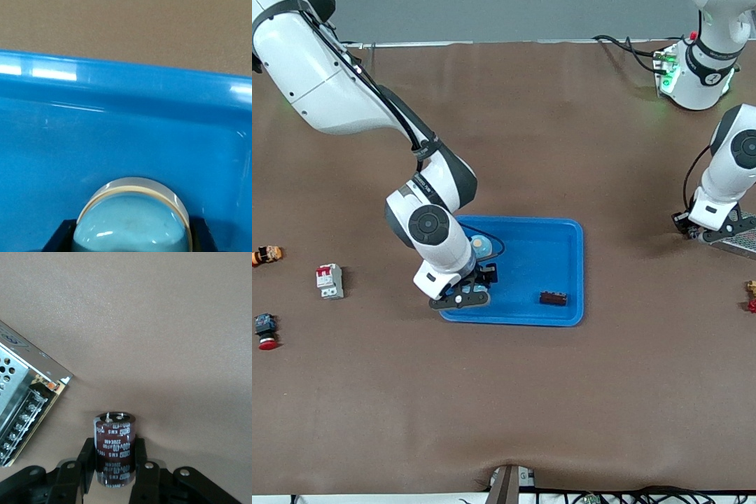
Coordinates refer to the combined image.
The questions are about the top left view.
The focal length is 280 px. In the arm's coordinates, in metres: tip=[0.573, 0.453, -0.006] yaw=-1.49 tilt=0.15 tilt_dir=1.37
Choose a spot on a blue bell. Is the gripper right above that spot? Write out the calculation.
Blue bell: pixel (133, 221)
Going straight down, the gripper lands at: (133, 229)
Error right in the picture ~ 0.008 m
Error up in the picture ~ 0.022 m
Picture right, in the arm's axes = (cos(yaw), sin(yaw)) = (cos(-1.49), sin(-1.49)) = (0.081, -0.997)
Picture up, in the arm's axes = (-sin(yaw), cos(yaw)) = (0.997, 0.081)
Move = error right * picture right + error up * picture up = 0.008 * (0.081, -0.997) + 0.022 * (0.997, 0.081) = (0.023, -0.006) m
New position = tip + move = (0.573, 0.453) + (0.023, -0.006) = (0.596, 0.447) m
Length of the move = sqrt(0.023**2 + (-0.006)**2) = 0.024 m
Lined up (within 0.02 m)? 0.024 >= 0.02, so no
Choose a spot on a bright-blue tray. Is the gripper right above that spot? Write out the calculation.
Bright-blue tray: pixel (136, 122)
Going straight down, the gripper lands at: (133, 229)
Error right in the picture ~ 0.003 m
Error up in the picture ~ 0.065 m
Picture right, in the arm's axes = (cos(yaw), sin(yaw)) = (cos(-1.49), sin(-1.49)) = (0.081, -0.997)
Picture up, in the arm's axes = (-sin(yaw), cos(yaw)) = (0.997, 0.081)
Move = error right * picture right + error up * picture up = 0.003 * (0.081, -0.997) + 0.065 * (0.997, 0.081) = (0.065, 0.002) m
New position = tip + move = (0.573, 0.453) + (0.065, 0.002) = (0.638, 0.455) m
Length of the move = sqrt(0.065**2 + 0.002**2) = 0.065 m
Lined up (within 0.02 m)? 0.065 >= 0.02, so no
